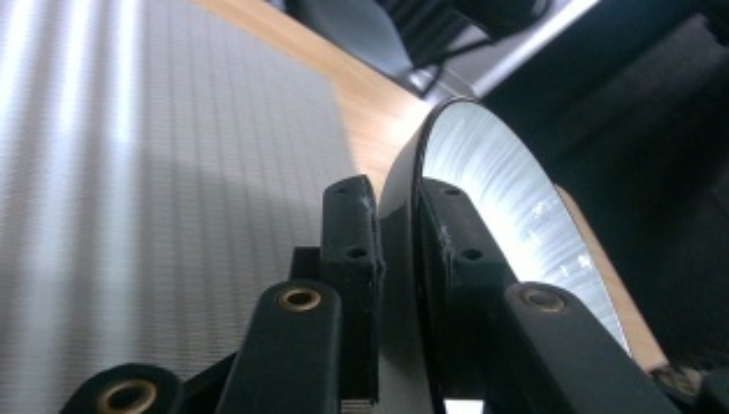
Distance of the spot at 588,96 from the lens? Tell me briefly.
151.9 cm or so.
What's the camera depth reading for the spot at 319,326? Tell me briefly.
Estimated at 6.7 cm.
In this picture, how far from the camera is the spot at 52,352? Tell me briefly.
Looks like 14.7 cm.
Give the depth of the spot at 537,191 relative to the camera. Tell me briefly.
21.9 cm, roughly.
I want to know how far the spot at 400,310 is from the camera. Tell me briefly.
9.1 cm or so.
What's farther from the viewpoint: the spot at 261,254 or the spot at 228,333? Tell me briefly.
It would be the spot at 261,254.
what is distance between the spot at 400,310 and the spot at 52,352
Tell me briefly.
That's roughly 11.7 cm.
